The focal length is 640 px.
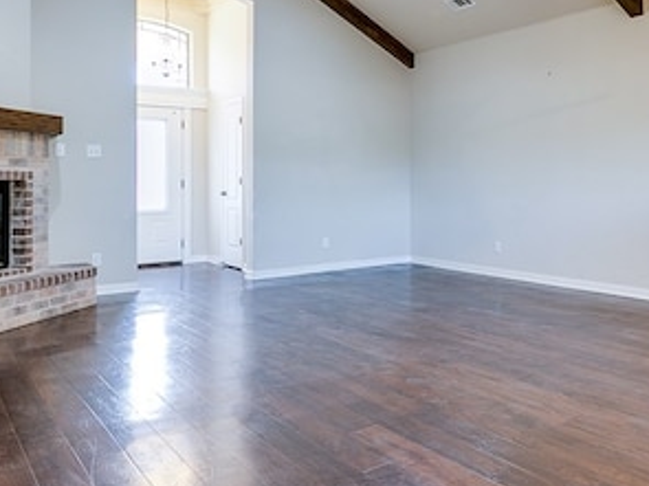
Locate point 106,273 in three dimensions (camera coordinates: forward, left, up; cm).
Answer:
(670, 197, -24)

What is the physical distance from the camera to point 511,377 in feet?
11.9

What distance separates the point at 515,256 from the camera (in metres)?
6.98

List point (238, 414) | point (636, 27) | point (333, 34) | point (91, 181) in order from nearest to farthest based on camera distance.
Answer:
point (238, 414) < point (636, 27) < point (91, 181) < point (333, 34)

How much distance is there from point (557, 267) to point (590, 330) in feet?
6.62

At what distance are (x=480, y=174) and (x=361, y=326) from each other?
3.14m

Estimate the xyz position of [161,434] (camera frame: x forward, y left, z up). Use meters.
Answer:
(3.15, 0.67, -0.82)

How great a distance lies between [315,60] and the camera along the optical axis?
303 inches

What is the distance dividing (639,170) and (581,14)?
171 cm

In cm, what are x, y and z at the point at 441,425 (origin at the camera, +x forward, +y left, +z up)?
(301, -55, -83)

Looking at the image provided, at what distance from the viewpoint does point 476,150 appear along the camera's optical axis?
7.42 meters

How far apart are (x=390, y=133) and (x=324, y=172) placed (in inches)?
43.5

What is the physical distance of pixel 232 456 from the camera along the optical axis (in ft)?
9.37

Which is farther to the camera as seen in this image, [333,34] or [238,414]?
[333,34]

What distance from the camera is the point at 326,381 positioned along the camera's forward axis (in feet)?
12.3

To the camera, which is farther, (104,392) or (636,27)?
(636,27)

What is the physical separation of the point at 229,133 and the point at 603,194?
5.01 m

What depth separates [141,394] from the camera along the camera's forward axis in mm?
3714

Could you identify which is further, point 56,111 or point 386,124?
point 386,124

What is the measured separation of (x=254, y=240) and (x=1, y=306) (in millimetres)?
2681

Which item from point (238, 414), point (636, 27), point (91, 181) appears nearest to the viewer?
point (238, 414)

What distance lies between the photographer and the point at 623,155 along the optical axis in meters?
5.62

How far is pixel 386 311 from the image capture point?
5560 millimetres
